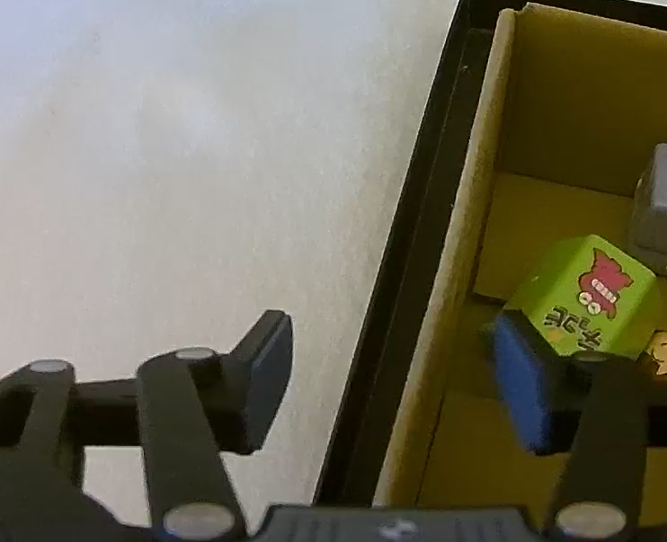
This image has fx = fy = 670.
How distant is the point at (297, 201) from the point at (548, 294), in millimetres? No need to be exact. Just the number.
143
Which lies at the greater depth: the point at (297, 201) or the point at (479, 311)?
point at (297, 201)
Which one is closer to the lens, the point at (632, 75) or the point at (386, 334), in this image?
point at (632, 75)
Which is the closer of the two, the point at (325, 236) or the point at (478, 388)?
point at (478, 388)
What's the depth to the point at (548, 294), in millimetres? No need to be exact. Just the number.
220
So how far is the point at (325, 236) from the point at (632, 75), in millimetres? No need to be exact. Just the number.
153
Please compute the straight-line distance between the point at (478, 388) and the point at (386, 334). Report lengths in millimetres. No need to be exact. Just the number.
44
